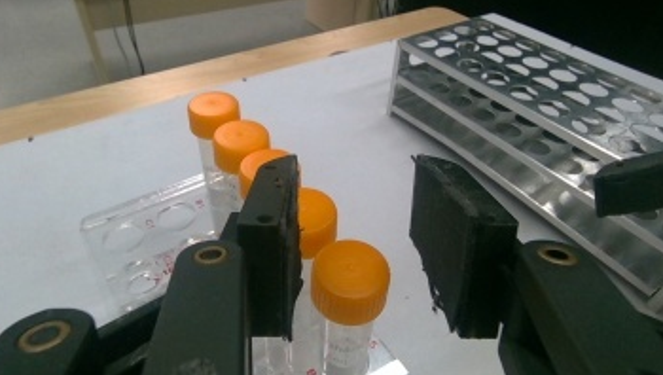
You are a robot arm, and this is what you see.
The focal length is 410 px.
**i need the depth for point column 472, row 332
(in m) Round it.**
0.09

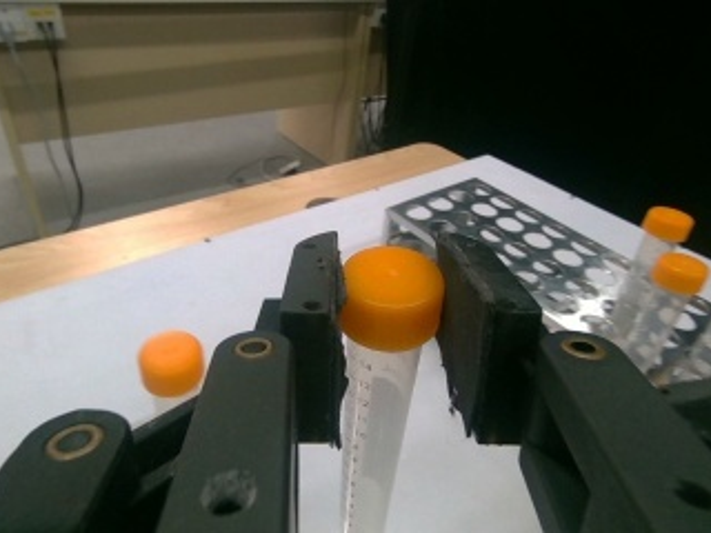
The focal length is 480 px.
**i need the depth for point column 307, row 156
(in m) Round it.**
2.10

